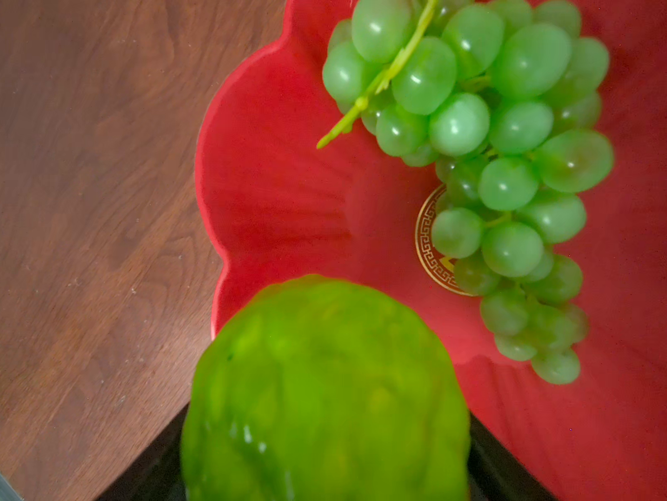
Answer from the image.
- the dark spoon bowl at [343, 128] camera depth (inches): Can't see any dark spoon bowl.
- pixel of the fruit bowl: [276, 182]
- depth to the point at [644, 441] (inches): 4.8
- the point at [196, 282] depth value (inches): 7.1
